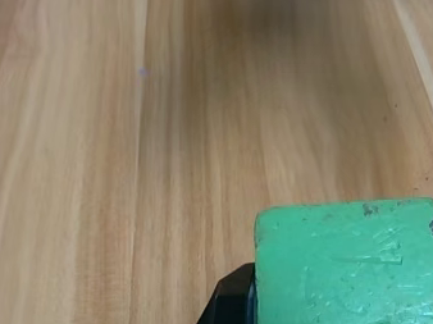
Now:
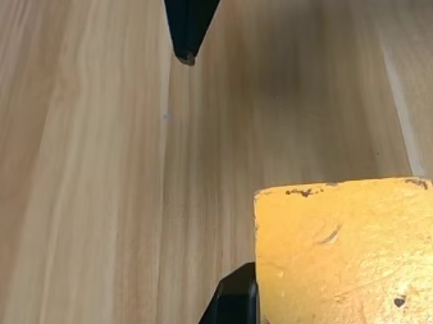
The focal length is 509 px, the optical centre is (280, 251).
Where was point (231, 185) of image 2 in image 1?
[221, 144]
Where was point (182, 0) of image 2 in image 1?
moved
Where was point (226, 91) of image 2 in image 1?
[212, 43]
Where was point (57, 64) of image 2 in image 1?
[12, 20]
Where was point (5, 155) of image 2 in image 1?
out of view
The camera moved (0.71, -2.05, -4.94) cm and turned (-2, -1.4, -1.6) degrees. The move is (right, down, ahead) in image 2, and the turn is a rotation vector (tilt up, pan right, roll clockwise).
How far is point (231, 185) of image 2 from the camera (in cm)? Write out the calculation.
Same point in image 1: (221, 144)
Lens distortion: small
Corrected for the turn = (221, 144) rotated by (2, 1.4, 1.6) degrees = (236, 124)
Disparity in y = 124 − 185 = -61 px
Pixels from centre = 124 − 251 = -127 px
Depth = (focal length × move down − pixels from centre × move ahead) / disparity = (509 × (-2.05) − (-127) × (-4.94)) / (-61) = (-1043.45 − 627.38) / (-61) = -1670.83 / (-61) = 27.4 cm
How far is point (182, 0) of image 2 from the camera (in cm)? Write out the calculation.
Same point in image 1: it moved, so can't triangulate
Depth ≈ 15.4 cm
